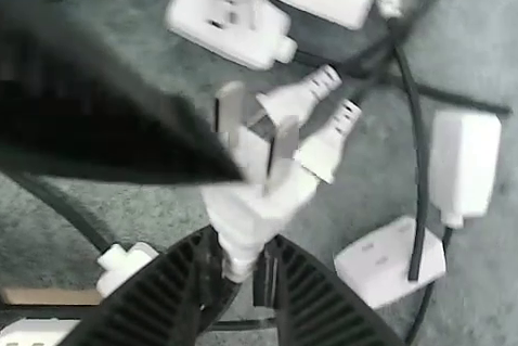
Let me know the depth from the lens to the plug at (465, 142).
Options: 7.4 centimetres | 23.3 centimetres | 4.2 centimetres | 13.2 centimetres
23.3 centimetres
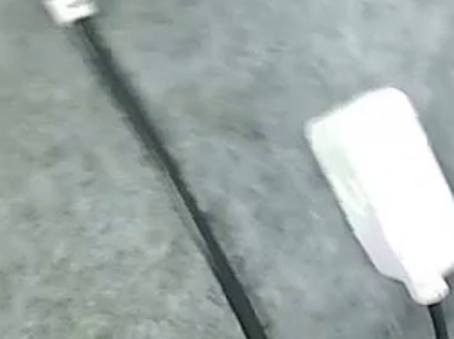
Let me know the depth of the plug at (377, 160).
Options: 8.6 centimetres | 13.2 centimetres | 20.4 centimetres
20.4 centimetres
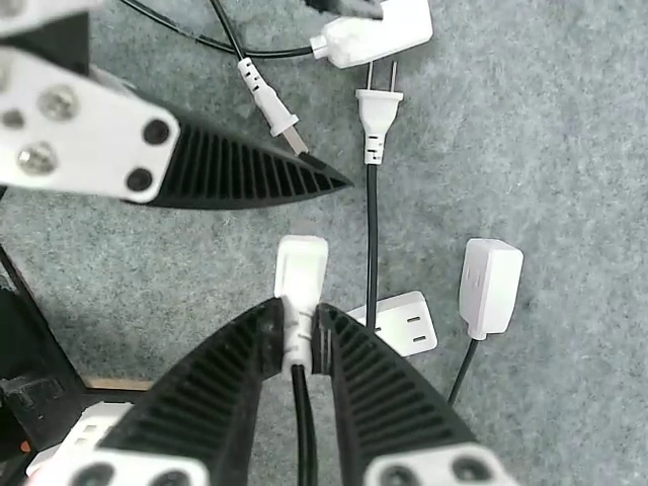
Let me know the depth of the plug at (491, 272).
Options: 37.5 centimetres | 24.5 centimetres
24.5 centimetres
